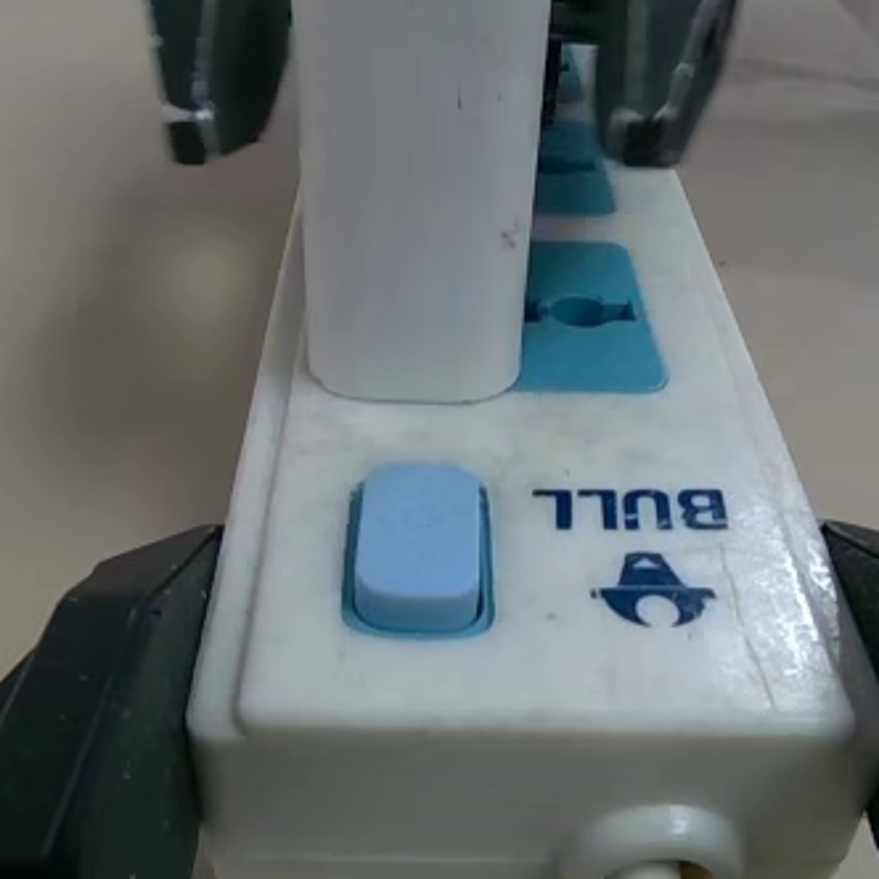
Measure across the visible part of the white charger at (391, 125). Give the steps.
Real span ~ 2.2 cm
Edge pixels: (297, 125), (538, 125)
Span in pixels = 538 - 297 = 241 px
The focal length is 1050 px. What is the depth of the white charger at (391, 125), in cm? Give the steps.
Distance from the camera = focal length * real span / span in pixels = 1050 * 2.2 / 241 = 9.6 cm
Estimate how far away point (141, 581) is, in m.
0.085
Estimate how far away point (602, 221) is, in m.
0.139
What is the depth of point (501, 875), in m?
0.092
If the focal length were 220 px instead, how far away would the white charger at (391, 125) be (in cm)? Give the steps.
Distance from the camera = focal length * real span / span in pixels = 220 * 2.2 / 241 = 2.0 cm
